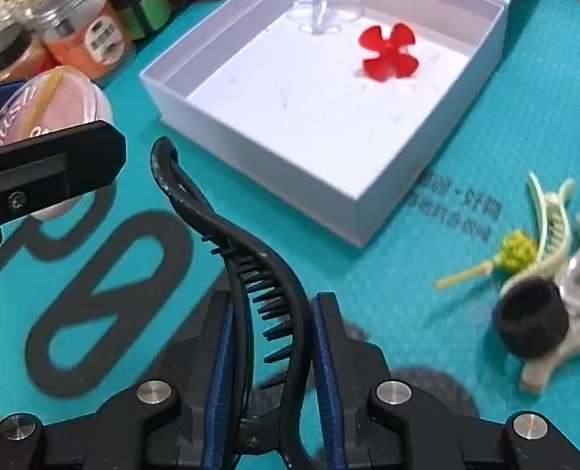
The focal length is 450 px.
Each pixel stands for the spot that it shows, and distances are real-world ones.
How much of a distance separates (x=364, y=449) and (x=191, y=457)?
0.028 m

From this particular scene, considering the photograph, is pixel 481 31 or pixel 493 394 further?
pixel 481 31

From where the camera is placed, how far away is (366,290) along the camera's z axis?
28.3cm

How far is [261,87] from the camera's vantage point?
15.01 inches

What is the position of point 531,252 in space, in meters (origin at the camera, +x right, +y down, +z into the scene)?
(0.147, 0.014, 0.248)

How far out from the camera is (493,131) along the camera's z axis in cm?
31.5

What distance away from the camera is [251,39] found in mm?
413

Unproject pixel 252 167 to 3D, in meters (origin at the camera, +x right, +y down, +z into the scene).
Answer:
(-0.027, -0.048, 0.320)

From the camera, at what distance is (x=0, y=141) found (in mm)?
128

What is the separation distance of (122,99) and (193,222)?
0.356m

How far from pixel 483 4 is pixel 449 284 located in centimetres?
22.8

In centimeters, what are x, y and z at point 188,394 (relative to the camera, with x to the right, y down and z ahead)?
(-1.8, 2.9, 7.7)

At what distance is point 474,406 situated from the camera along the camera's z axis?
0.236 m

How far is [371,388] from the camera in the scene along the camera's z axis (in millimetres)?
80

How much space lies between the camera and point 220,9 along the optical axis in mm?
366

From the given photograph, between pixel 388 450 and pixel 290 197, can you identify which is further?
pixel 290 197

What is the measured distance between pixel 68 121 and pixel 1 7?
1.513ft

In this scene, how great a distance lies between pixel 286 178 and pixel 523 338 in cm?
17.7

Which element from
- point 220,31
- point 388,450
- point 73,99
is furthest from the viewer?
point 220,31

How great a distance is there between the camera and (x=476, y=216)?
0.950ft

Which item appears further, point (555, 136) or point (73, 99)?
point (555, 136)

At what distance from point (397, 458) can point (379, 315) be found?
211 mm

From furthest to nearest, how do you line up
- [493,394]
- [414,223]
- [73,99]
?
[414,223]
[493,394]
[73,99]
